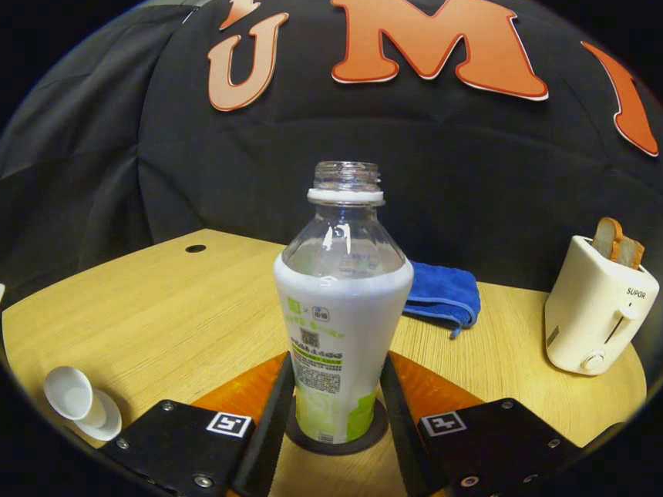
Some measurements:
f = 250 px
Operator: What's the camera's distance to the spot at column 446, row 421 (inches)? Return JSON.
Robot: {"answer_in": 2.3}
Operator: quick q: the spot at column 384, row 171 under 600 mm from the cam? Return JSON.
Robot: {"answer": true}
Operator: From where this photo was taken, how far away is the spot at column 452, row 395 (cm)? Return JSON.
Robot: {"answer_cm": 8.1}
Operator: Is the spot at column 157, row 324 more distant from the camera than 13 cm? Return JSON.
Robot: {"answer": true}
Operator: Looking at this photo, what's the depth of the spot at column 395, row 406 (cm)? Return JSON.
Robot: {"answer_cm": 8.5}
